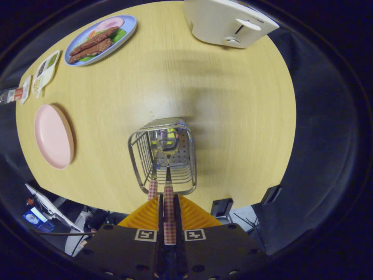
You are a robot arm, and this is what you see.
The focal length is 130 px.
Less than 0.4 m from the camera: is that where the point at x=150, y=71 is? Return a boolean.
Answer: True
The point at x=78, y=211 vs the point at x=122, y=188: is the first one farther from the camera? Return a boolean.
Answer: True
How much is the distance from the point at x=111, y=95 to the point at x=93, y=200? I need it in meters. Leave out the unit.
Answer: 0.382
